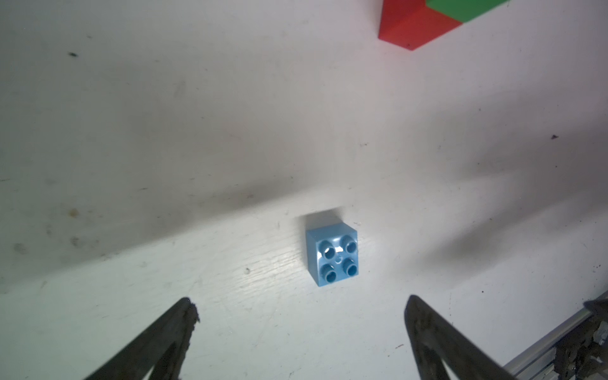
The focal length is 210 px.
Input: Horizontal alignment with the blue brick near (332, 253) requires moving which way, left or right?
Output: right
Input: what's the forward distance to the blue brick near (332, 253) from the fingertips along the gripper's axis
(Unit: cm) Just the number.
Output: 4.5
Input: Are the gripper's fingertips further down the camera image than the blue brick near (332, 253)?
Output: yes
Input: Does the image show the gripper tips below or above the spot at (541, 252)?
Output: below
